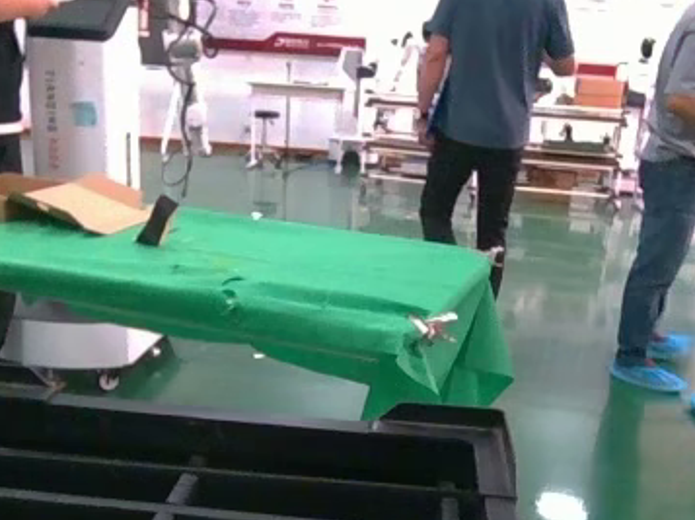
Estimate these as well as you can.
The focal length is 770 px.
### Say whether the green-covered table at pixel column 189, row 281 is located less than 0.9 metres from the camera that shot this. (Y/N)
N.

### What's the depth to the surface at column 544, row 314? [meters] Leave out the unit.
3.54

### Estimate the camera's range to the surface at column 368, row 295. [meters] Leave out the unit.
1.17

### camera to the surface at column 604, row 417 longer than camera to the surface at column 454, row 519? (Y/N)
Y.

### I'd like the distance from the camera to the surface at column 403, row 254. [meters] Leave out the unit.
1.47

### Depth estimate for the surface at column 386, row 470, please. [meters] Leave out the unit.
0.37

